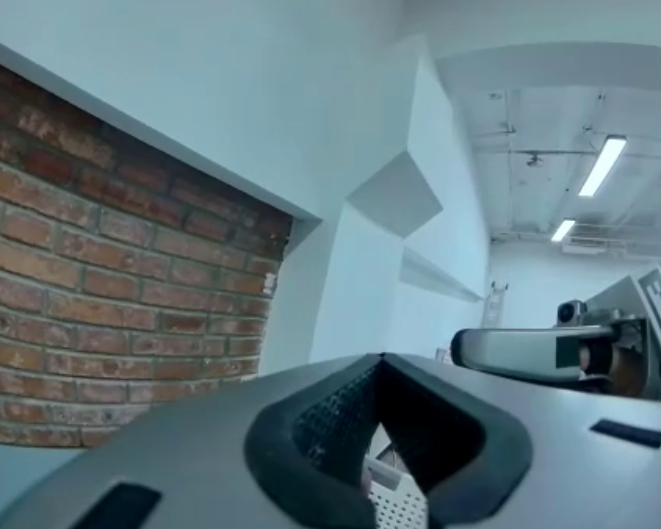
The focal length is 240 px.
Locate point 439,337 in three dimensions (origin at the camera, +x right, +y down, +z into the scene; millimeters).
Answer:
(1129, 804, 2308)

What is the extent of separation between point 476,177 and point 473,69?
97.31 inches

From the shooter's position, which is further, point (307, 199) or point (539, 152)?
point (539, 152)

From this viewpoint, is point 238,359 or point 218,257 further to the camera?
point 238,359

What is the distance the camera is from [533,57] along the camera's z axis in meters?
0.443

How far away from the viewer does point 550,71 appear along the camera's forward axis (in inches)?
17.80

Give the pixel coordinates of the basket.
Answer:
(400,512)

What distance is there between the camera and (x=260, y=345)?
71.8 centimetres

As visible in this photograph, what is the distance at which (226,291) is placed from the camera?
24.39 inches

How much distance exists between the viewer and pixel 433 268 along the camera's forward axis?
152.7 centimetres

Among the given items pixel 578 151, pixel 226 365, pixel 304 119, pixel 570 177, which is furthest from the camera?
pixel 570 177

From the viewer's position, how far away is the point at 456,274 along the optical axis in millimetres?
1936

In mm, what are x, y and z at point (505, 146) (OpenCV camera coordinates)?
(1943, -1338, 2011)

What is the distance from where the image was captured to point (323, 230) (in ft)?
2.141

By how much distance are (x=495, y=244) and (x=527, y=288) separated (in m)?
1.147

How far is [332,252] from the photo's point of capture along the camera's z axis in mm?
623

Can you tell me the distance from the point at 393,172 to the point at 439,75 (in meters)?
0.570

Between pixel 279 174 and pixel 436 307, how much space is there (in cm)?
200.9
